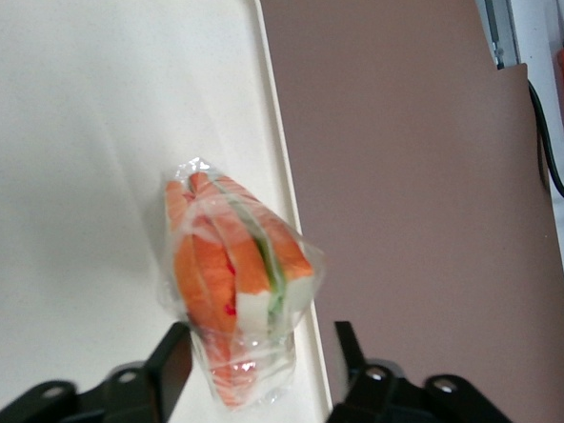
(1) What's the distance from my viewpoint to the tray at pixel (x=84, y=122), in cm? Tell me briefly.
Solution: In camera coordinates, the tray at pixel (x=84, y=122) has a depth of 21.1 centimeters.
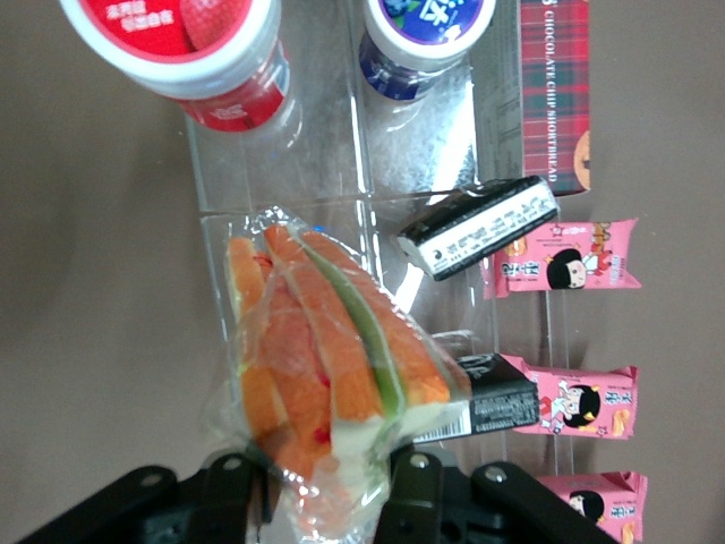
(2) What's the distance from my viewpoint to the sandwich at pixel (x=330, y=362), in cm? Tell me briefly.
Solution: In camera coordinates, the sandwich at pixel (x=330, y=362) has a depth of 11.4 centimeters.
